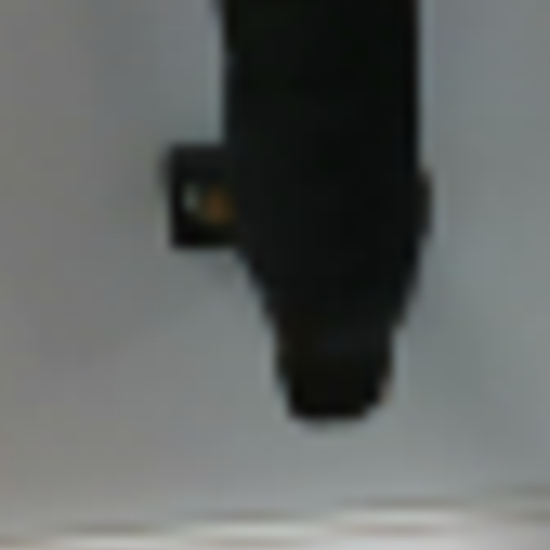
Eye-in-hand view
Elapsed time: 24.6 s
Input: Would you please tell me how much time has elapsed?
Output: The elapsed time is 24.6 seconds.
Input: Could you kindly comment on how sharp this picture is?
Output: The picture is quite blurry and low in resolution, with soft edges and little fine detail.
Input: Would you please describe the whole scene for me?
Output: A dark, nearly black object extends down from the top of the picture and narrows to a blunt, rounded end, with a small square piece sticking out on its left side. Behind it is a plain grey surface, and a paler band runs along the bottom edge.
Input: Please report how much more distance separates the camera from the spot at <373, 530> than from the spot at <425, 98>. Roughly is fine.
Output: 7 cm.
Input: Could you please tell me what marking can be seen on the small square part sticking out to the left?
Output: Small orange and pale spots
